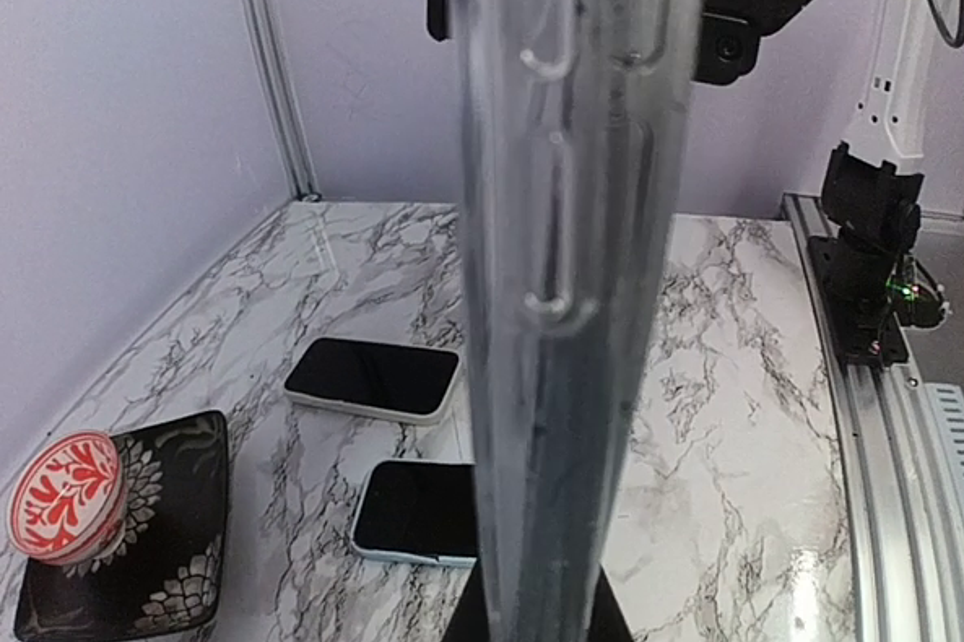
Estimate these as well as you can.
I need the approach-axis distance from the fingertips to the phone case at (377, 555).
approx. 14.7 centimeters
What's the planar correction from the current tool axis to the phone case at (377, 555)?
left by 9.6 centimeters; down by 19.1 centimeters
